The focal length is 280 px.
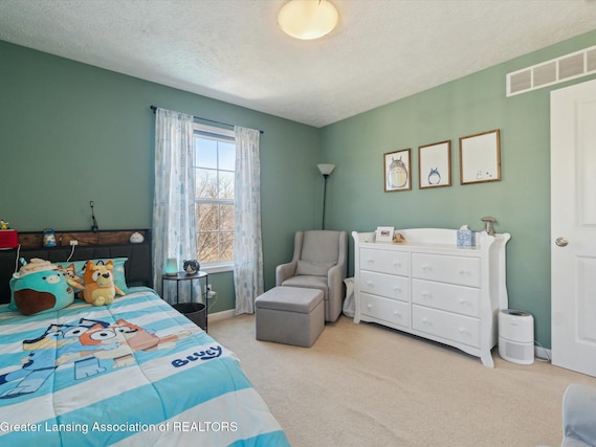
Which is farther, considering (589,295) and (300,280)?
(300,280)

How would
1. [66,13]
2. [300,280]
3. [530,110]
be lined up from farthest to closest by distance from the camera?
[300,280] > [530,110] > [66,13]

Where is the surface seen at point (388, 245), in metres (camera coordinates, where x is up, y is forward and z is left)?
(-0.23, 2.88, -0.94)

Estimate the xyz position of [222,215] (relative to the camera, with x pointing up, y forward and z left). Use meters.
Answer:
(0.10, 3.47, 0.93)

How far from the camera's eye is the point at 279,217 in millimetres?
3834

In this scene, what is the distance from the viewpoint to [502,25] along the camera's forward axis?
6.57 feet

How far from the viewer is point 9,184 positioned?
2.25 metres

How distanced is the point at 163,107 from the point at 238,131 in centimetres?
83

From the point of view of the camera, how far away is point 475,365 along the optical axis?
2.19 meters

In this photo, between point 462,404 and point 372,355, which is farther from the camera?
point 372,355

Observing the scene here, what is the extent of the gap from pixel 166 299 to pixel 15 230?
1292 millimetres

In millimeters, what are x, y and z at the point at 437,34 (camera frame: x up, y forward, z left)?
(1432, 2092, -1054)

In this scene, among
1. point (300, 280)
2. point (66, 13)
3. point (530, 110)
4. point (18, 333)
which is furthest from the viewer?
point (300, 280)

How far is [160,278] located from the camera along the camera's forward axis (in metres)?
2.84

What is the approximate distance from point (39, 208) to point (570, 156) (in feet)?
13.9

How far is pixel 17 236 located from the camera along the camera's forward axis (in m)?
2.19

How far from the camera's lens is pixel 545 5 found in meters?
1.81

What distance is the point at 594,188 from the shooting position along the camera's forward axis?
2.00m

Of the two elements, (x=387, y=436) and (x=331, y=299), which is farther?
(x=331, y=299)

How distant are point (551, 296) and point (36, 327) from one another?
139 inches

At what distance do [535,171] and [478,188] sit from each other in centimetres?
45

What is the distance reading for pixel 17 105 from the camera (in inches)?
89.6

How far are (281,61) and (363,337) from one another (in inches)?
107
